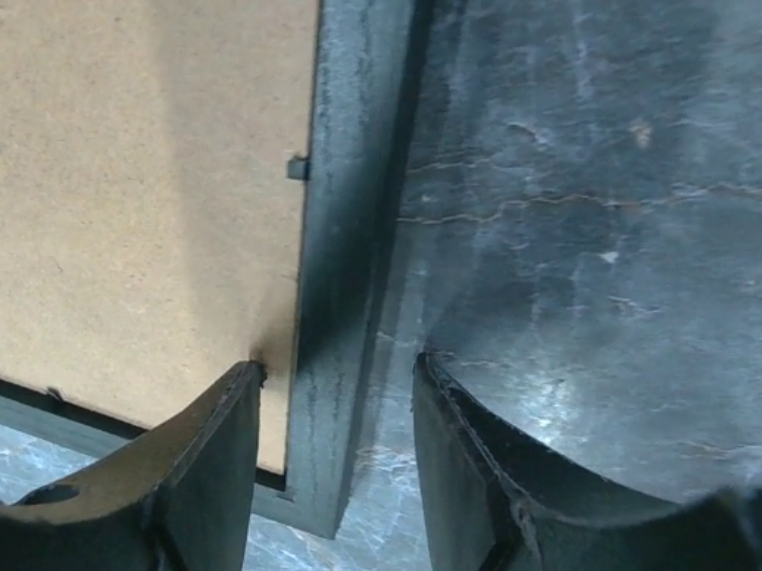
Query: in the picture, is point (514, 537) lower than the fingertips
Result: Yes
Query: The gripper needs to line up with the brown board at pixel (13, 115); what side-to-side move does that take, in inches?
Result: Left: 2.6 in
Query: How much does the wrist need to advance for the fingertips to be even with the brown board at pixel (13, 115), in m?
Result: Approximately 0.032 m
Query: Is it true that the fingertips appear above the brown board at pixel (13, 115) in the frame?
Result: No
